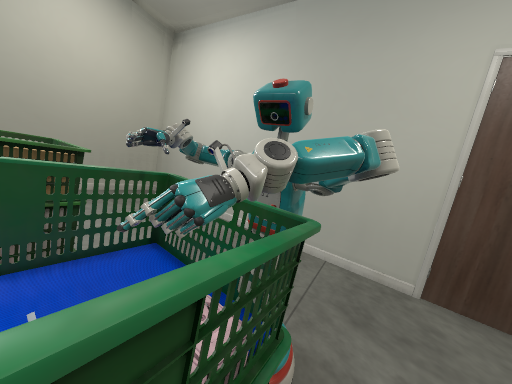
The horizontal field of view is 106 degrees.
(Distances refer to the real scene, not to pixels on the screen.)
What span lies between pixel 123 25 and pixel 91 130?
1574 millimetres

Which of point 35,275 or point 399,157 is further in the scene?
point 399,157

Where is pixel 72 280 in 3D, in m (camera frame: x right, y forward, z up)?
(-0.359, 0.377, -0.173)

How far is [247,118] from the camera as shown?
2.598 meters

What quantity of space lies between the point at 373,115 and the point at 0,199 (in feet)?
7.584

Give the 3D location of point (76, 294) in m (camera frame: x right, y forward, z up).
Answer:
(-0.323, 0.347, -0.184)

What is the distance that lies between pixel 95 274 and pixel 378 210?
207.8 centimetres

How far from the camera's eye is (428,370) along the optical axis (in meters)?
0.989

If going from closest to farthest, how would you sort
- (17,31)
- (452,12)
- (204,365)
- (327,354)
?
(204,365)
(327,354)
(452,12)
(17,31)

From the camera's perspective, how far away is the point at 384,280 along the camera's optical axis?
180.7 cm

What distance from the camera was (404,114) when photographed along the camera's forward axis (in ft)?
5.683

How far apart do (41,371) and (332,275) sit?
202.2cm

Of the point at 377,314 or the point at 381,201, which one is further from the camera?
the point at 381,201

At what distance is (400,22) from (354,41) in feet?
1.219

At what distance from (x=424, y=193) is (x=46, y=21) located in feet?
14.193

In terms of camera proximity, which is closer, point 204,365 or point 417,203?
point 204,365

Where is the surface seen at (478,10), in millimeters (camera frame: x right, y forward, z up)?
(1721, 1493, 1404)

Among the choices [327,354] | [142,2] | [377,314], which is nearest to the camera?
[327,354]

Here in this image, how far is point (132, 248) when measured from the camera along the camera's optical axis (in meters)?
0.533

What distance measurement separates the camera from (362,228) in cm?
190.9

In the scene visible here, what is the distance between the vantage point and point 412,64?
170.1 centimetres

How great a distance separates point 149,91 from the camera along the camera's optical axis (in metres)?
3.261

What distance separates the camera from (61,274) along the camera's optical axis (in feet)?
1.269
